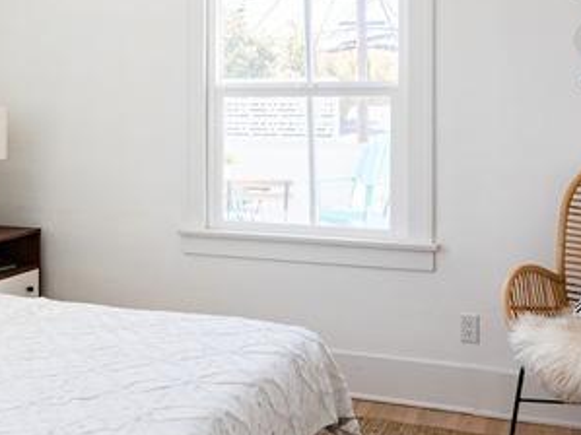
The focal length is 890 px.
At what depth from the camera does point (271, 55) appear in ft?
13.6

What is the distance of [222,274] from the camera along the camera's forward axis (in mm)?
4266

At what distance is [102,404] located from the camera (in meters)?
2.31

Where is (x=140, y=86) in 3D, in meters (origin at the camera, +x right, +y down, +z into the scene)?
(-0.74, -0.64, 4.28)

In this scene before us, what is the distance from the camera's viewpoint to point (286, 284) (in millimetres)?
4182

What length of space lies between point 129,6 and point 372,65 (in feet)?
4.03

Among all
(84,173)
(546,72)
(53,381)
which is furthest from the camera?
(84,173)

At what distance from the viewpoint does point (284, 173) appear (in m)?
4.18

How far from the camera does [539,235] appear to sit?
384 cm

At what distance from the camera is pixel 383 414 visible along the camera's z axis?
12.9ft

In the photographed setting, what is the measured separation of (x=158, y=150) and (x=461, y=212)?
1.44m

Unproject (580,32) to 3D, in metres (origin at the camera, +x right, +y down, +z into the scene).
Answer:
(1.15, -0.75, 3.68)

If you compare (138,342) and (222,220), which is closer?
(138,342)

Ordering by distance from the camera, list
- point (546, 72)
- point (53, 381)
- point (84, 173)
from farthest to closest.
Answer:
point (84, 173) > point (546, 72) > point (53, 381)

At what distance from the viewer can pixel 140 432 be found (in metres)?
2.15

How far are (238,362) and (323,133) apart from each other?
1621mm

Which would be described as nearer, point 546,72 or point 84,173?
point 546,72

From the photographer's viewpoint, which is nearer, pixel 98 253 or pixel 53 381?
pixel 53 381

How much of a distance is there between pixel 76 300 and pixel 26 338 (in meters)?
1.62

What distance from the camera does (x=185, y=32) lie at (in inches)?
165

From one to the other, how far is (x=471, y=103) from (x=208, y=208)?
130 cm

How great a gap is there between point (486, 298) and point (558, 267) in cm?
36

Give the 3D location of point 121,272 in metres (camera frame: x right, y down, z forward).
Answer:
(-0.85, 0.27, 4.41)
